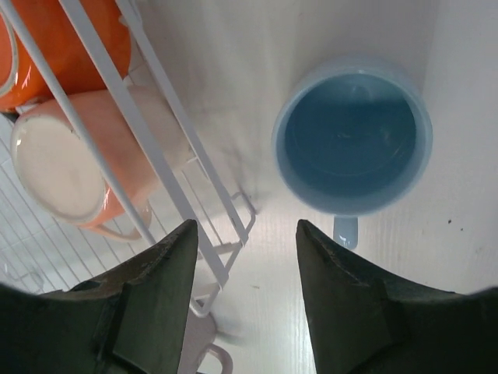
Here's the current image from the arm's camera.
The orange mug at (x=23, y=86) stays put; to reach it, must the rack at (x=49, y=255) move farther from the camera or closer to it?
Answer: closer
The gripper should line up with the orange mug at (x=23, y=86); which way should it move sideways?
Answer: left
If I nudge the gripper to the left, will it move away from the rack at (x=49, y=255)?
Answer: no
